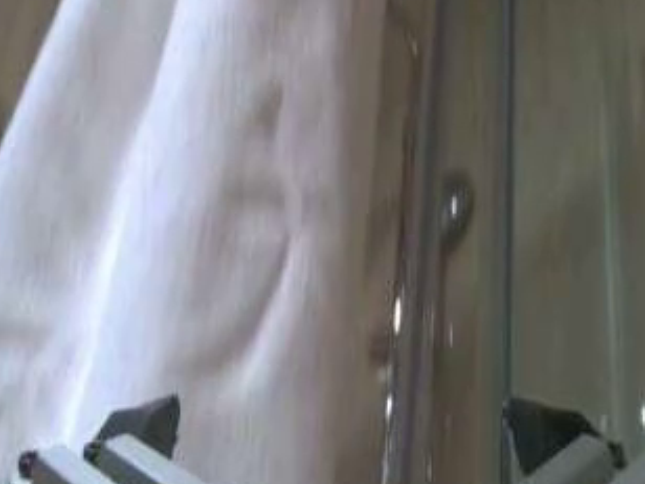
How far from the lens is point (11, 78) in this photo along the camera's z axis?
47.16 inches

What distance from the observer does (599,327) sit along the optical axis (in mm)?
807

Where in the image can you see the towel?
[195, 139]

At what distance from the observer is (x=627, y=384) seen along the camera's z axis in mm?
760

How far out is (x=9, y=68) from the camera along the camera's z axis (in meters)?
1.197

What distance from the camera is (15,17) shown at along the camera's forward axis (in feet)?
4.001

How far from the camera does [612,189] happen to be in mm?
858
